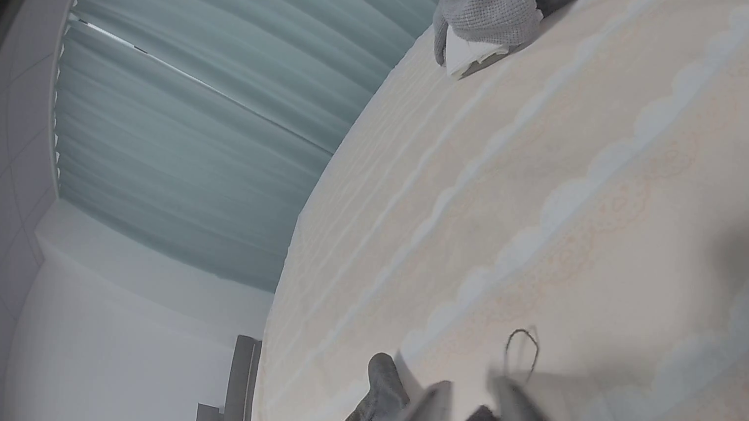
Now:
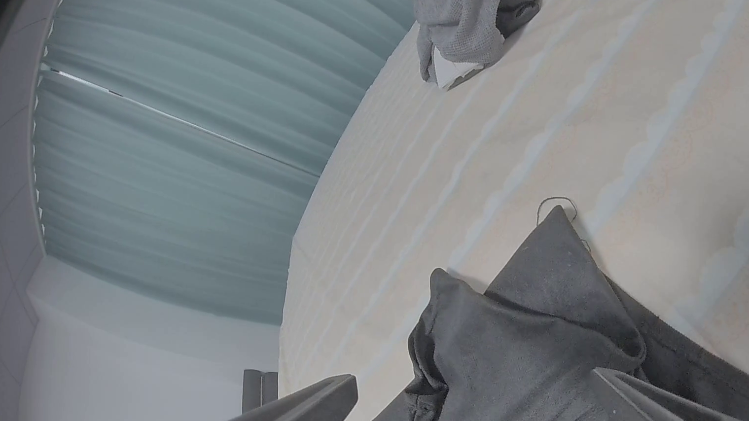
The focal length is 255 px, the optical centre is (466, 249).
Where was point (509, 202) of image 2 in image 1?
[499, 296]
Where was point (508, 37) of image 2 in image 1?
[548, 14]
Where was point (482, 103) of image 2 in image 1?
[495, 103]
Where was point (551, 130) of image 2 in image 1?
[598, 178]
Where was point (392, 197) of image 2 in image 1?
[370, 210]
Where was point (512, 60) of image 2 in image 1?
[549, 44]
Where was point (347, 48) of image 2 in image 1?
[376, 22]
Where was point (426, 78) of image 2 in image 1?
[441, 62]
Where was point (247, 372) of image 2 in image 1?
[240, 339]
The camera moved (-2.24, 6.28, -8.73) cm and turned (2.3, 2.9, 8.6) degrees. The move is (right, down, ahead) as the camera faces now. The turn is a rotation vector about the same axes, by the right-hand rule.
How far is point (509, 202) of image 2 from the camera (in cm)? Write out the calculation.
In image 1: (499, 296)
Lens distortion: small
Corrected for the turn = (499, 296) rotated by (-2.3, -2.9, -8.6) degrees = (494, 302)
Parallax in y = 302 - 202 = 100 px
Pixels from centre = 302 - 249 = 53 px
Depth = (focal length * move down - pixels from centre * move ahead) / parallax = (255 * 6.28 - 53 * (-8.73)) / 100 = (1601.4 - (-462.69)) / 100 = 2064.09 / 100 = 20.6 cm
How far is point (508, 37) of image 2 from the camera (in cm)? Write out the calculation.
In image 1: (548, 14)
Lens distortion: too large to triangulate
Estimated depth: about 28.4 cm
